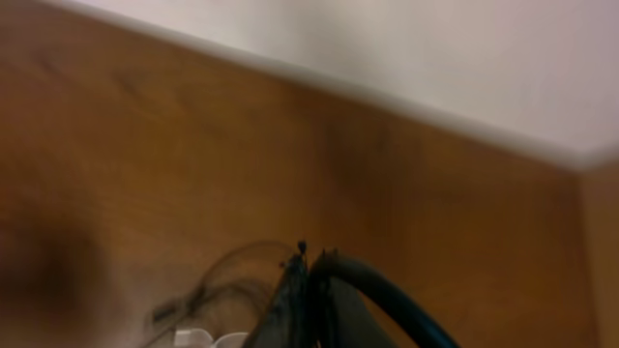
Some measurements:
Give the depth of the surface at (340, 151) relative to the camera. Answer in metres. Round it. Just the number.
0.55
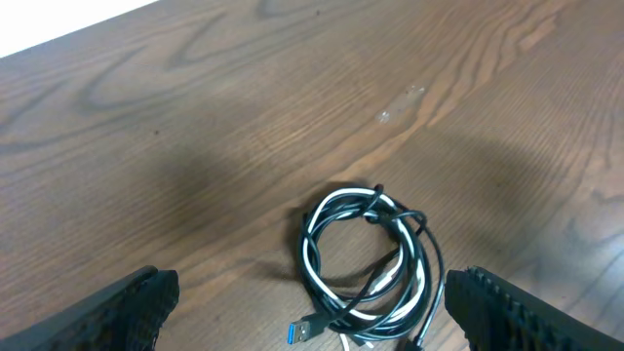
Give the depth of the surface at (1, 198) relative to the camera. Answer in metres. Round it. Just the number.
0.28
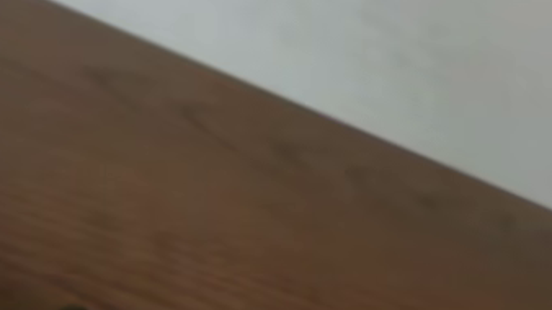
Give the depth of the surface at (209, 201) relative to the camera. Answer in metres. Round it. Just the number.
0.47
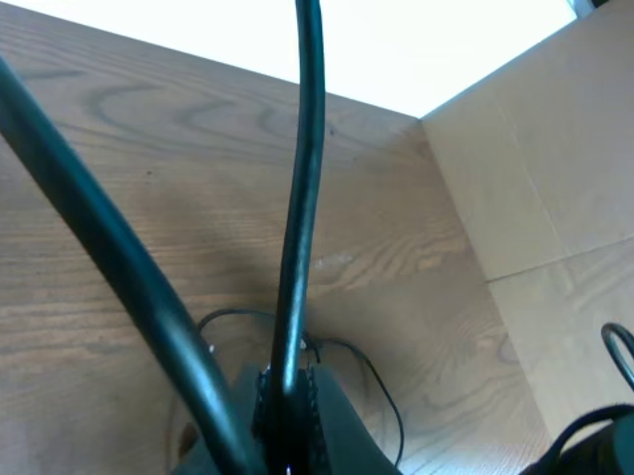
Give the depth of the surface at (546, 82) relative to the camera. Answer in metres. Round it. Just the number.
0.87
